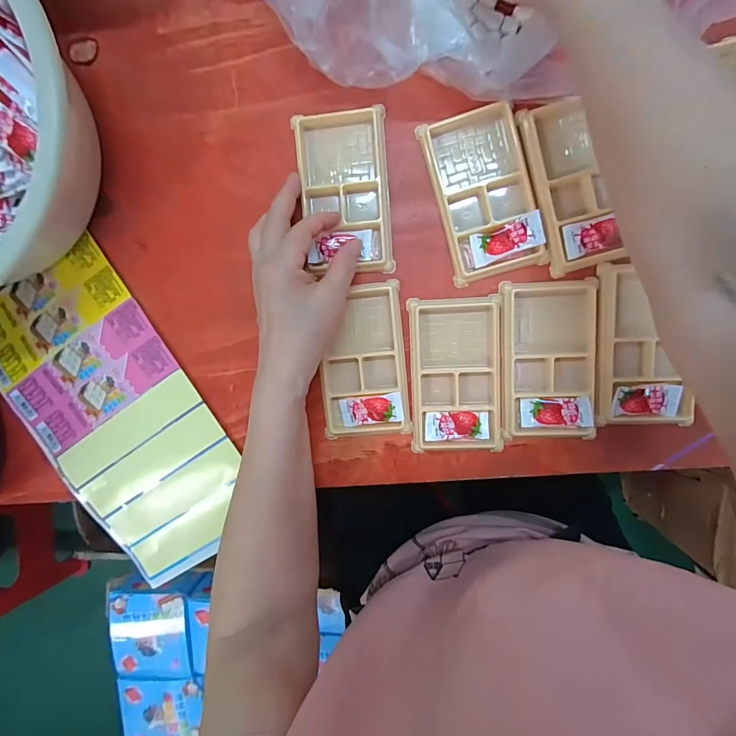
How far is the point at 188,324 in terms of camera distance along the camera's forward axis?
1.202 ft

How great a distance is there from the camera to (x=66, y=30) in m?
0.352

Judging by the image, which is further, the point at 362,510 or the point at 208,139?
the point at 362,510

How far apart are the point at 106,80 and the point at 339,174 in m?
0.225

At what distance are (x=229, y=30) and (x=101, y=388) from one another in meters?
0.347

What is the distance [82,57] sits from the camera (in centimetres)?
35.4

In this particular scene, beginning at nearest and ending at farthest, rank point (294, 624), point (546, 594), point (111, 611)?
point (546, 594), point (294, 624), point (111, 611)

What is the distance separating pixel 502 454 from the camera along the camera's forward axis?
0.354 metres

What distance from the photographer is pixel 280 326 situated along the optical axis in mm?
287

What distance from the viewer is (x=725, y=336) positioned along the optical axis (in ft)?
0.638

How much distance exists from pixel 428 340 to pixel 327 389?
0.101 meters

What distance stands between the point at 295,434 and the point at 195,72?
32.9 centimetres

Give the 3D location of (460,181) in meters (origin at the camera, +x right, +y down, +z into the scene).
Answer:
(0.079, -0.160, 0.333)

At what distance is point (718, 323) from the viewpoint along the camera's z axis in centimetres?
19.8

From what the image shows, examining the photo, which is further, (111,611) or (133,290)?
(111,611)

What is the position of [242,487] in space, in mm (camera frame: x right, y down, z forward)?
(-100, 95, 310)

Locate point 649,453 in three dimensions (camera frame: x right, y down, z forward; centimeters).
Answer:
(24.9, 7.5, 34.3)

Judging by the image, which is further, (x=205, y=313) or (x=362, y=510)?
(x=362, y=510)

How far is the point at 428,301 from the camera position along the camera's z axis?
340 mm

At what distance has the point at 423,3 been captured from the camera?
264mm

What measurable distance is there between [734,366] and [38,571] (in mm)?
1379

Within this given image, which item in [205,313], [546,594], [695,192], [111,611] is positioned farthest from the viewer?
[111,611]

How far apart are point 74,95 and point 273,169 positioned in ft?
0.569
